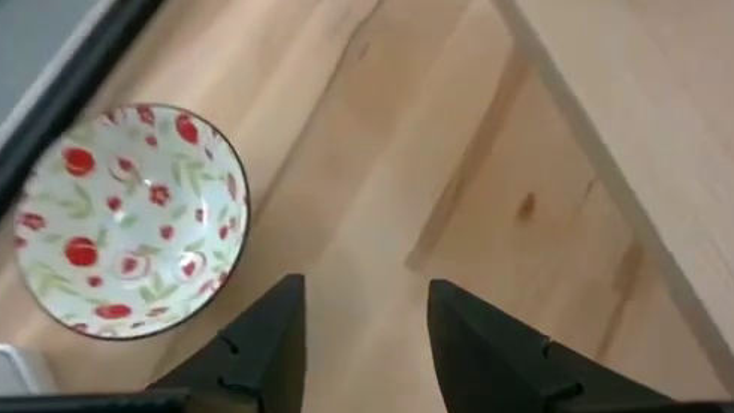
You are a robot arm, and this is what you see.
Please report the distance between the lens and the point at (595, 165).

156 millimetres.

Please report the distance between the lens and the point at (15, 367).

249 millimetres.

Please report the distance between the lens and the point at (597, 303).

288 millimetres.

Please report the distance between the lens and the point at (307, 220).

295 millimetres.

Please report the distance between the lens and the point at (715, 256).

143 millimetres.

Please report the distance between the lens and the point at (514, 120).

316 millimetres.

